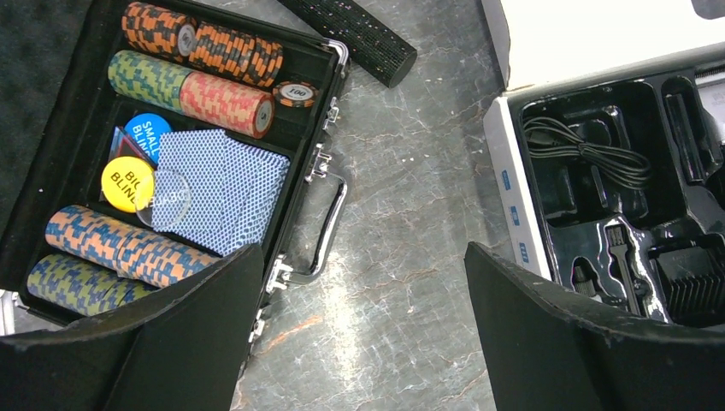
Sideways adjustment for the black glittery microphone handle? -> Left by 2.0 cm.
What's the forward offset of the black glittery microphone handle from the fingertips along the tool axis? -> Roughly 23.6 cm.
